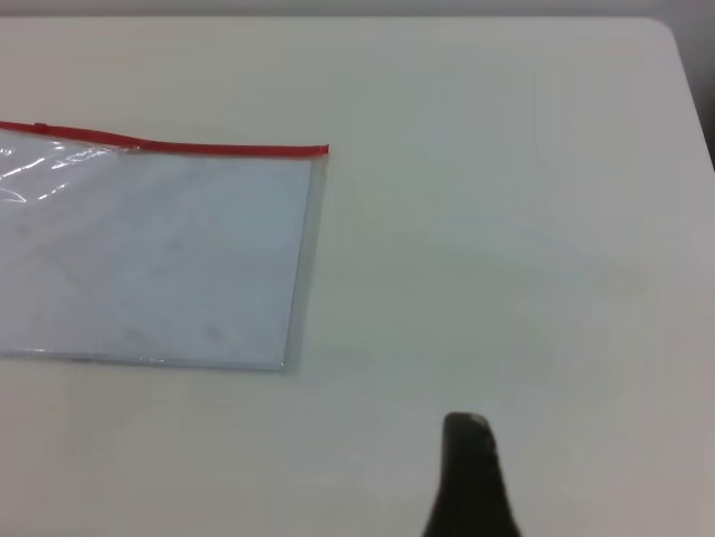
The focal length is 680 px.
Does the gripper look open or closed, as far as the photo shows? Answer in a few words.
Can't tell; only one dark part shows.
Depth of the spot at pixel (77, 197) from the viewer in cm? Digits only.
63.6
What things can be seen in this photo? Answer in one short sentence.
A clear zip bag with a red strip lies on a white table, with a dark gripper finger at the bottom edge.
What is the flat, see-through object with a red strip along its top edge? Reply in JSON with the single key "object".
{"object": "zip bag"}
distance camera the bag at (156, 256)
[cm] Digits only.
59.7
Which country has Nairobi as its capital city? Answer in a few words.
Kenya
